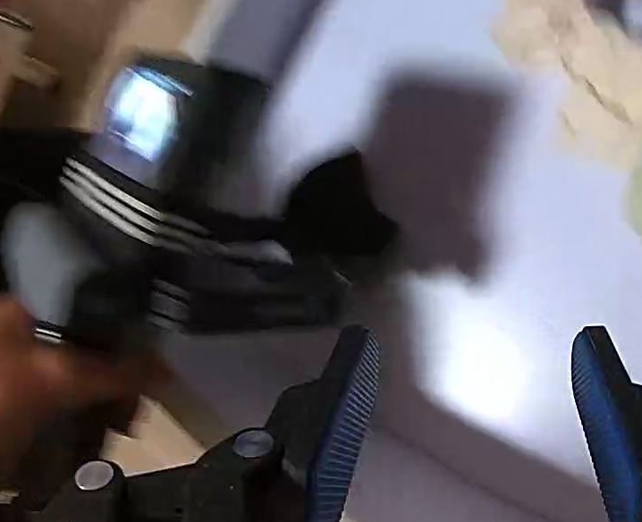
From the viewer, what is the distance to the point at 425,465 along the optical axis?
282 mm

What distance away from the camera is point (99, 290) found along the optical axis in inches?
7.12

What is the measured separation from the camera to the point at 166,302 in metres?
0.20

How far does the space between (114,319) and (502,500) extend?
8.18 inches

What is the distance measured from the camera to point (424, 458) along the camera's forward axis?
0.948 feet

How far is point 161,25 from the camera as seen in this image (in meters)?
0.71

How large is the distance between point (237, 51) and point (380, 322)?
199mm

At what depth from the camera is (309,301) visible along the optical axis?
22.6 centimetres

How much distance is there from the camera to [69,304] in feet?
0.57

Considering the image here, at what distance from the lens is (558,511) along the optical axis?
0.24 meters

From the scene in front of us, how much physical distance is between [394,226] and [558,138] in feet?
0.34

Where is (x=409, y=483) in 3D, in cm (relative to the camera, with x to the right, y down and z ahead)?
(3.9, 11.3, 26.2)

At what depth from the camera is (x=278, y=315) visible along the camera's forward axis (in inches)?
8.61

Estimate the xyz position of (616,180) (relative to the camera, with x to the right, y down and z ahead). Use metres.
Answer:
(0.148, -0.039, 0.247)

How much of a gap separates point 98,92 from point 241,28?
1.711ft

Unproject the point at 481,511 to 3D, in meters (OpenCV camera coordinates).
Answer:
(0.072, 0.127, 0.248)
